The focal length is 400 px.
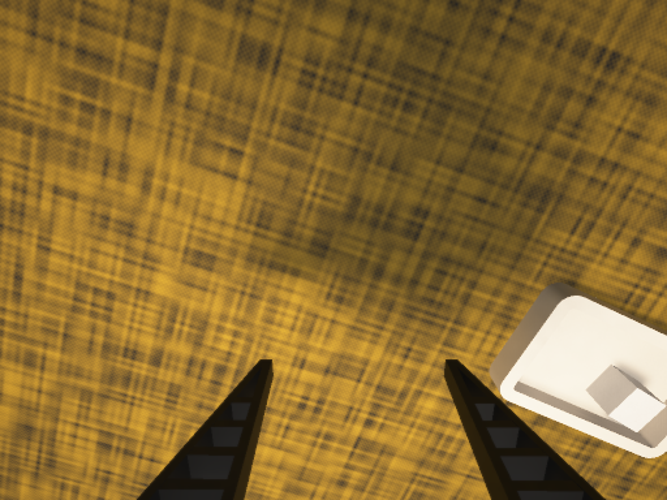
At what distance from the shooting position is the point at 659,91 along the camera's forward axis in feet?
0.58

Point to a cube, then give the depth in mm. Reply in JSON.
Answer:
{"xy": [624, 399], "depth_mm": 200}

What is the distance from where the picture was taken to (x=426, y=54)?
172 millimetres

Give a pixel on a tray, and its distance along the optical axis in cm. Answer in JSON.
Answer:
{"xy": [582, 365], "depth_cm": 21.7}

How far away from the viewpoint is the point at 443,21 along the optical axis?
0.17 metres

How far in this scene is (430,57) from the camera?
17.3 centimetres

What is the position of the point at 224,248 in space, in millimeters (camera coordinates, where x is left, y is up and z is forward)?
(55, 1, 202)

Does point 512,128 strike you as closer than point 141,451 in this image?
Yes

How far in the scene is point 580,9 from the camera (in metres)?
0.17

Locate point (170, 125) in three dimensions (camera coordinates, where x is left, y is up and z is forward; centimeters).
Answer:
(7.5, 5.7, 18.3)

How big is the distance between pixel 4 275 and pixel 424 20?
0.24 m

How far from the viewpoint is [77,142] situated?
186 mm

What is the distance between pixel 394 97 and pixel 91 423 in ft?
0.82

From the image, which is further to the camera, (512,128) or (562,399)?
(562,399)

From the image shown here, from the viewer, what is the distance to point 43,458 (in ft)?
0.81

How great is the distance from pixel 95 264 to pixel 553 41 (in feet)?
0.79

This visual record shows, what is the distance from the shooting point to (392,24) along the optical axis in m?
0.17

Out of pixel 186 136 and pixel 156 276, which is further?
pixel 156 276

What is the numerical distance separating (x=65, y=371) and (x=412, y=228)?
0.21m
